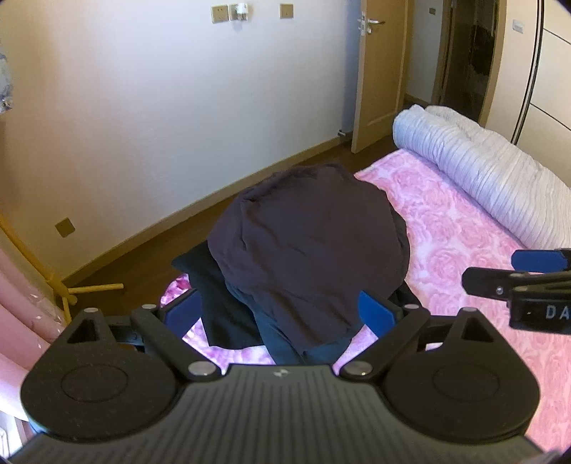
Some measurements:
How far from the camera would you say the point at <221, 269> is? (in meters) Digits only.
0.486
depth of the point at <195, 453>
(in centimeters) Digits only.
3.5
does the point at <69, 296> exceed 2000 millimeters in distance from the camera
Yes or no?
no
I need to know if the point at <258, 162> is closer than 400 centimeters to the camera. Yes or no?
yes
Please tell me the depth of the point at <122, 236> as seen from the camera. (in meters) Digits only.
1.282
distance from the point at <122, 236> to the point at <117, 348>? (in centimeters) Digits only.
148.2
